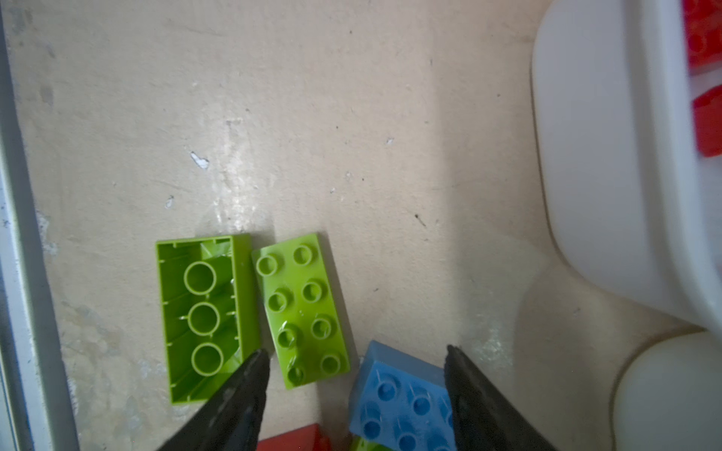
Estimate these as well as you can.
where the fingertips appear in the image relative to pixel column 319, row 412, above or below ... above
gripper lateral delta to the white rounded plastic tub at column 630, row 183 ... 9 cm to the right
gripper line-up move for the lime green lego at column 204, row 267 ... 6 cm to the left, 2 cm up
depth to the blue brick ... 11 cm
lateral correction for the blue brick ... 2 cm to the right
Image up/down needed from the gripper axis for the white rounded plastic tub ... up
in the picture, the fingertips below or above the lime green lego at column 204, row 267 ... below
